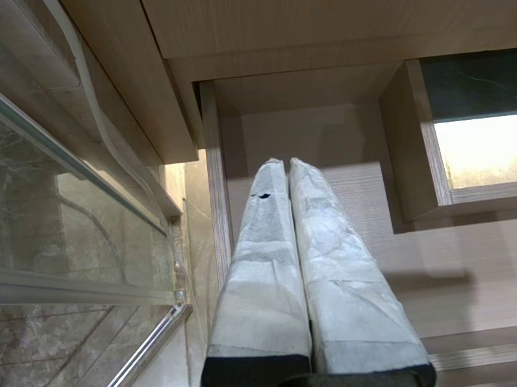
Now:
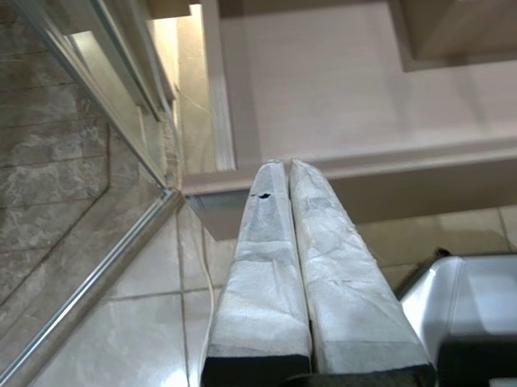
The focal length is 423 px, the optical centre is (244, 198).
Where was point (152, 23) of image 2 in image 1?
[162, 166]
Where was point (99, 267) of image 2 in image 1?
[114, 379]
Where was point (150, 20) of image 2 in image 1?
[159, 165]
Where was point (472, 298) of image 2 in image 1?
out of view
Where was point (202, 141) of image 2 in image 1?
[208, 249]
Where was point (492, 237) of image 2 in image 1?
hidden
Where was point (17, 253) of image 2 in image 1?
[38, 363]
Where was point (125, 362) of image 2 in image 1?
out of view
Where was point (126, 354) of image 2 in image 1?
out of view
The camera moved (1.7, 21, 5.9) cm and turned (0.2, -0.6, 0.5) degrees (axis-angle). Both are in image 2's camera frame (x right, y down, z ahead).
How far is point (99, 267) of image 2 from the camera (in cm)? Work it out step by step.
Match in image 1: (114, 379)
Lens distortion: small
With the camera's turn undone = (114, 379) rotated by (-0.2, 0.6, -0.5) degrees = (120, 381)
Parallax in y = 381 − 267 = 114 px
Pixels from centre = 381 − 198 = 183 px
Depth = (focal length × move down − pixels from centre × move ahead) / parallax = (423 × 21 − 183 × 5.9) / 114 = (8883 − 1079.7) / 114 = 7803.3 / 114 = 68.5 cm
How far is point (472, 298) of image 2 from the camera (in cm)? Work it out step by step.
Match in image 1: out of view, so can't triangulate
Depth by eye ≈ 46.7 cm
